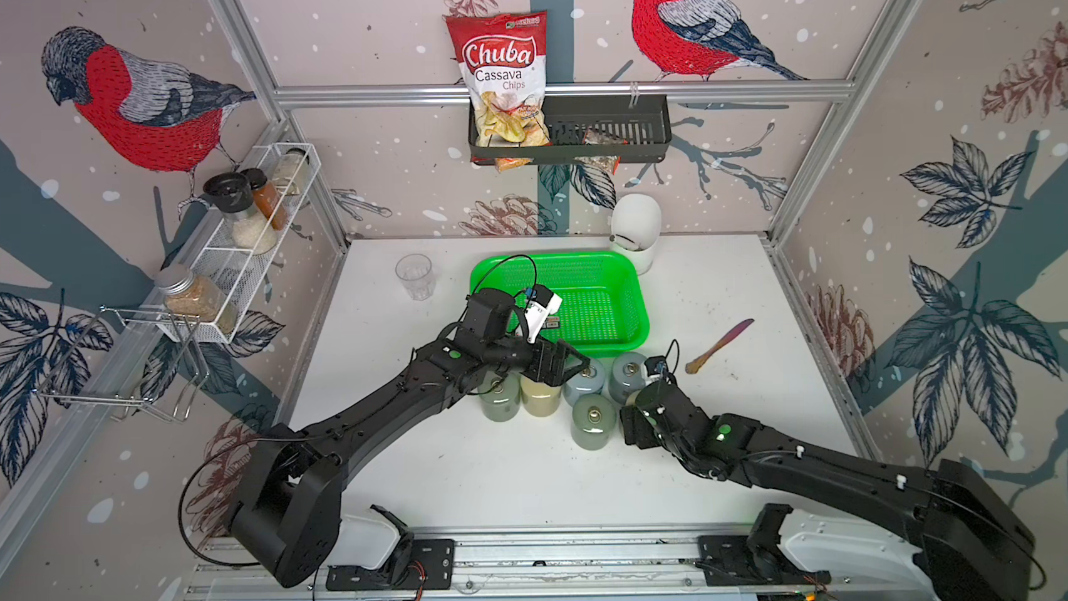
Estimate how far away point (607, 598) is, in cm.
71.7
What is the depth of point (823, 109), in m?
1.02
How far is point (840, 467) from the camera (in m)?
0.50
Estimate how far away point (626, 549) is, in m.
0.76
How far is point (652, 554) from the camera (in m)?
0.77
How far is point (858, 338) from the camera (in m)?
0.97
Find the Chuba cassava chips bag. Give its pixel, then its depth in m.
(510, 107), 0.873 m
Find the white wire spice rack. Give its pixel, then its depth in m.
(287, 172), 0.854 m
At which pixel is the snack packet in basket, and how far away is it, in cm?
(591, 137), 92.5 cm
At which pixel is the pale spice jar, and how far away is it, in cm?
(289, 175), 85.1 cm
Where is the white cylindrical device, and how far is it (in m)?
(637, 219), 1.091 m
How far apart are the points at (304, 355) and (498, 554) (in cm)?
63.1
